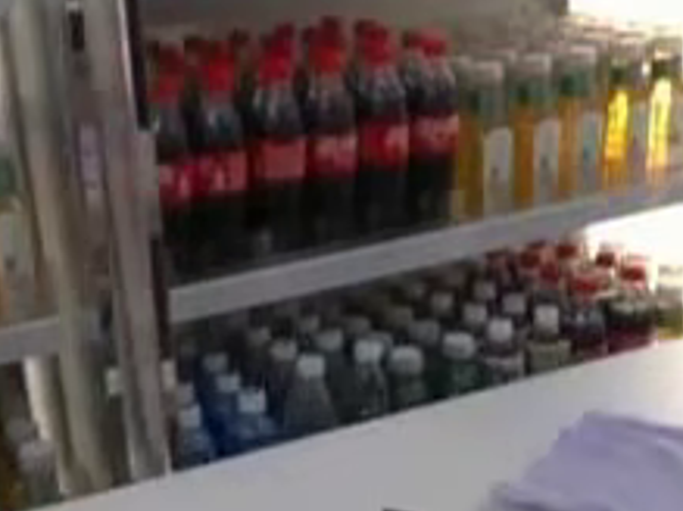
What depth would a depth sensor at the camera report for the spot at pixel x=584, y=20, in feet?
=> 5.4
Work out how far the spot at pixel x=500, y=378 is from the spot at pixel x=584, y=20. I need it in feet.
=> 2.0
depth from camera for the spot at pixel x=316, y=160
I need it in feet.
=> 4.0
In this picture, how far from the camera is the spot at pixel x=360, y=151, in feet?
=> 4.1
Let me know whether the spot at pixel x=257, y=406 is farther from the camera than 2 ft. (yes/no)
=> yes
